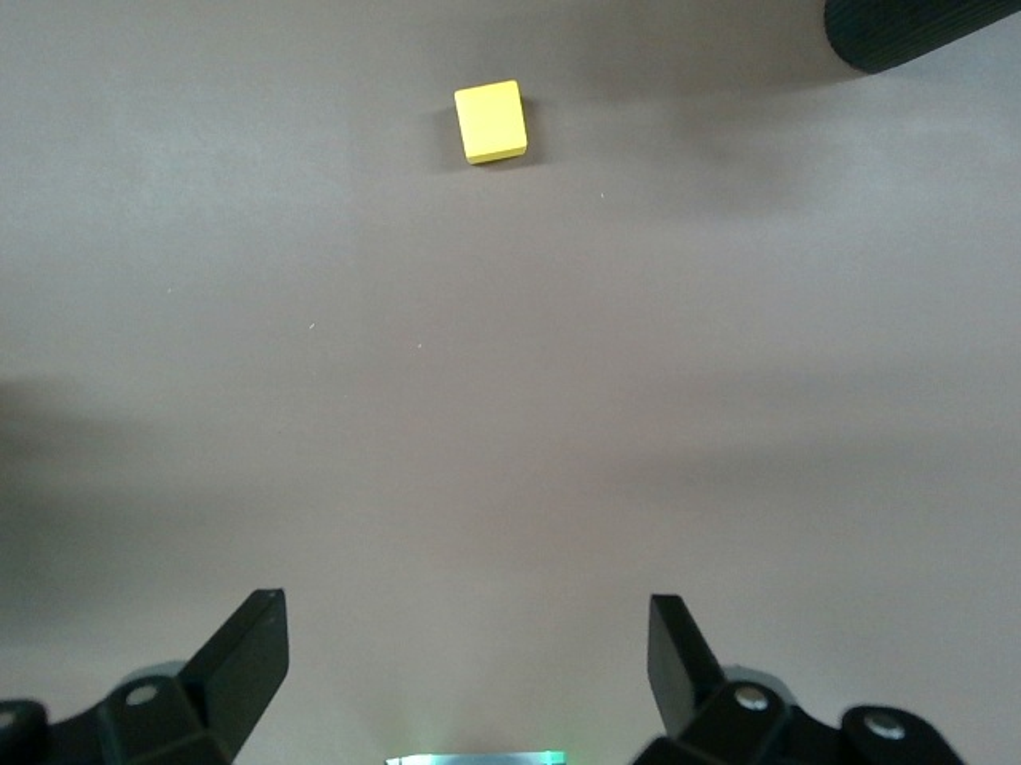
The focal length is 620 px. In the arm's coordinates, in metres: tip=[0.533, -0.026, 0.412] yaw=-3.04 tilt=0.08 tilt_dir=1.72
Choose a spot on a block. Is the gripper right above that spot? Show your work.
Block: at (492, 123)
Where the gripper would land: (496, 362)
Gap right in the image ≈ 0.000 m
Gap up in the image ≈ 0.198 m
Image right, in the arm's axes = (cos(yaw), sin(yaw)) = (cos(-3.04), sin(-3.04)) = (-0.995, -0.101)
Image up, in the arm's axes = (-sin(yaw), cos(yaw)) = (0.101, -0.995)
Move = gap right × image right + gap up × image up = 0.000 × (-0.995, -0.101) + 0.198 × (0.101, -0.995) = (0.020, -0.197) m
Goal = tip + move = (0.533, -0.026) + (0.020, -0.197) = (0.553, -0.223) m
Length of the move = √(0.020² + (-0.197)²) = 0.198 m
Lined up (within 0.02 m)? 0.198 ≥ 0.02, so no
